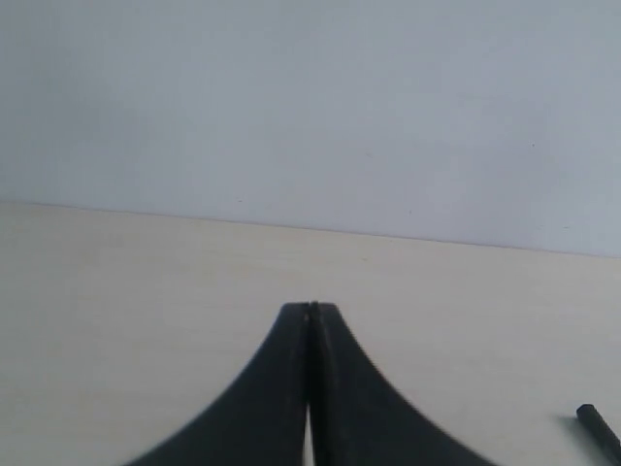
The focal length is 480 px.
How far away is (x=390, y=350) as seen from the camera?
46.5 centimetres

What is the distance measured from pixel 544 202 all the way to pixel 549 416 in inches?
14.39

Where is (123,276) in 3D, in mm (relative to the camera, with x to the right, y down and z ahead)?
(-210, 74, 546)

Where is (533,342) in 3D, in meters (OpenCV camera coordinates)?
(0.234, 0.136, 0.502)

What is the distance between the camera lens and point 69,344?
1.418 ft

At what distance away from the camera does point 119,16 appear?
22.24 inches

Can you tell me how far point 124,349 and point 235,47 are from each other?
364 millimetres

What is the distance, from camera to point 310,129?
0.628 meters

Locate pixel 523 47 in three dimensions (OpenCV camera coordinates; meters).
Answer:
(0.263, -0.202, 0.592)

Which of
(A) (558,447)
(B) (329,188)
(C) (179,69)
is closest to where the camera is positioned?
(A) (558,447)

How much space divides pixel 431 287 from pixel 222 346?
27.0 centimetres

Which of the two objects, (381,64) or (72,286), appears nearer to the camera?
(72,286)

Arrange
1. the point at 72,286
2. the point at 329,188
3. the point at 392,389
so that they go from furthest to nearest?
the point at 329,188, the point at 72,286, the point at 392,389

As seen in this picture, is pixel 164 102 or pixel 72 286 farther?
pixel 164 102

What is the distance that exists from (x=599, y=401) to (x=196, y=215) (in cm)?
51.6

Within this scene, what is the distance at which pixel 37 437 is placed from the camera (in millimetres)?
339

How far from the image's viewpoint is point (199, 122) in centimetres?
62.1

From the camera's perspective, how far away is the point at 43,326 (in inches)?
17.78

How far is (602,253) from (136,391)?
67.4 centimetres

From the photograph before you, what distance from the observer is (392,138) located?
0.636 metres

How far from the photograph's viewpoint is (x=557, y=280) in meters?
0.638

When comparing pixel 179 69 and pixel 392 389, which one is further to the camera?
pixel 179 69

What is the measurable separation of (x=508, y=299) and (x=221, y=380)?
360 mm
